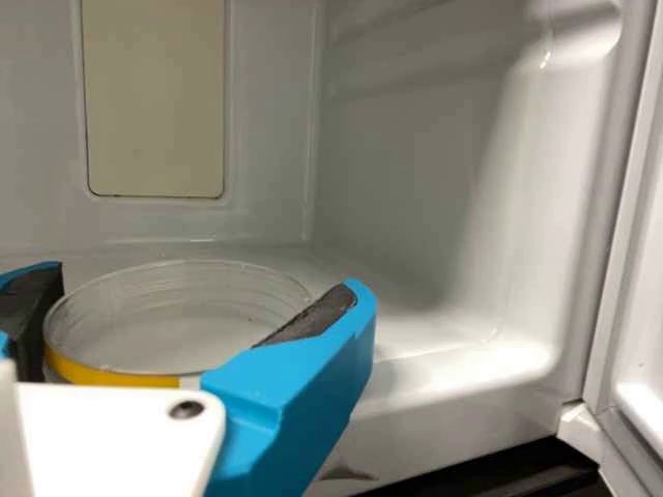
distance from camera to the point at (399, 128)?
around 30.3 centimeters
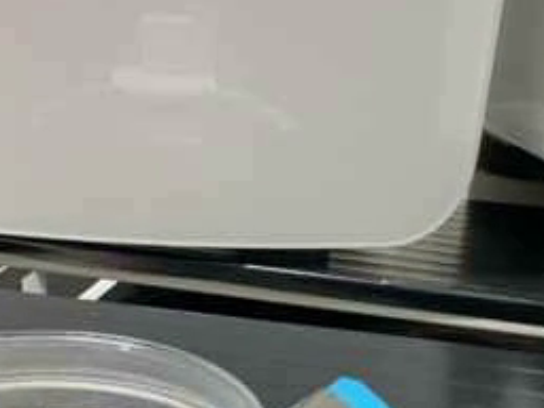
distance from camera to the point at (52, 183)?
around 35.7 centimeters
